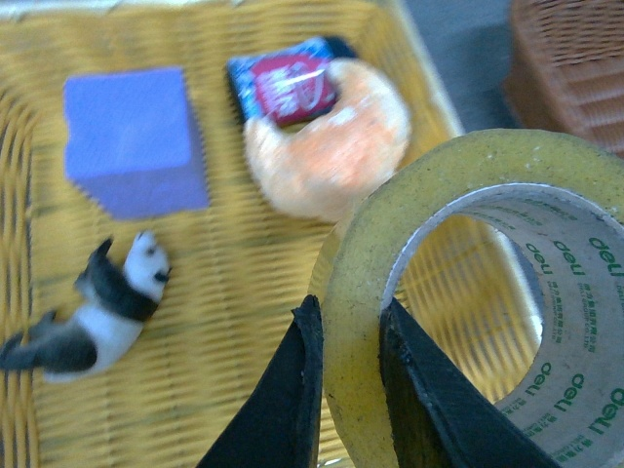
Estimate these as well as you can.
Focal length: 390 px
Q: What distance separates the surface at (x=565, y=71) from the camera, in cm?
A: around 32.3 cm
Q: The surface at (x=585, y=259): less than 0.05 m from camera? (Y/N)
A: N
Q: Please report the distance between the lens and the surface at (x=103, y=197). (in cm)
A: around 20.6 cm
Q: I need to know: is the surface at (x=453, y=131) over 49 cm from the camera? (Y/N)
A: N
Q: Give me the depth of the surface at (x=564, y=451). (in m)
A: around 0.109 m
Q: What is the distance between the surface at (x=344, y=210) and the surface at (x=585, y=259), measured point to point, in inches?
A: around 4.9 in
